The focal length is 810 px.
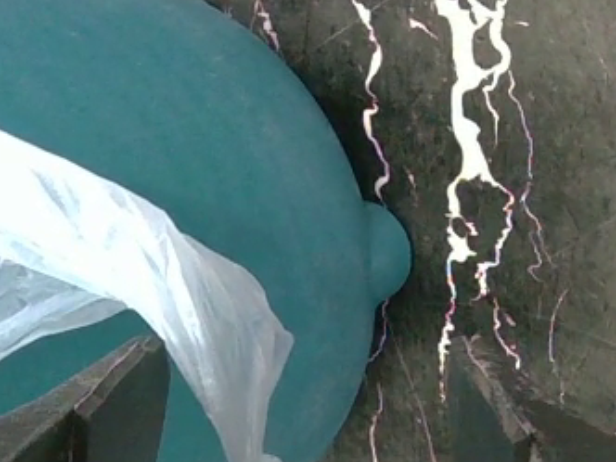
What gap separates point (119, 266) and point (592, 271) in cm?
15.9

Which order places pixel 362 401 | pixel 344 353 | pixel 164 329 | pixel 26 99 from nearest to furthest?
pixel 164 329, pixel 26 99, pixel 344 353, pixel 362 401

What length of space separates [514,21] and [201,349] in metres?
0.15

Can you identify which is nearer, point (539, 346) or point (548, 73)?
point (548, 73)

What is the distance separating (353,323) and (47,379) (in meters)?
0.11

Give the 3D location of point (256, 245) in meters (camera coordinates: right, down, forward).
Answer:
(-0.013, 0.004, 0.212)

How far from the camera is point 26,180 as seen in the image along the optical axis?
0.420ft

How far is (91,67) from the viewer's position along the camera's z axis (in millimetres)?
199

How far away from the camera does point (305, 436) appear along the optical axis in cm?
24.4

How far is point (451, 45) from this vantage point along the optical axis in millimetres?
253

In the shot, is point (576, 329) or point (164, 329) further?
point (576, 329)

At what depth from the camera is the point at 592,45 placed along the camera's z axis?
8.81 inches

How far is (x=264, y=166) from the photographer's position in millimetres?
221

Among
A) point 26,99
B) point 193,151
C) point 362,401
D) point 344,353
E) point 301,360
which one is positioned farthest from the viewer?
point 362,401

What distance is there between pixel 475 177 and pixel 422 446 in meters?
0.11

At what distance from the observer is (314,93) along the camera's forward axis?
294mm

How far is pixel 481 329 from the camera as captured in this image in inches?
10.69

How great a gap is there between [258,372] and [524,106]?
0.422ft

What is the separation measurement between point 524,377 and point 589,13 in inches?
4.63

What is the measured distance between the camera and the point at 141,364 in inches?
5.21

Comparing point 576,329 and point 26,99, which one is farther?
point 576,329

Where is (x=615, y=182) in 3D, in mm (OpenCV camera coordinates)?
(89, -14, 229)

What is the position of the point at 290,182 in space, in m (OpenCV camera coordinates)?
(-0.005, -0.013, 0.228)
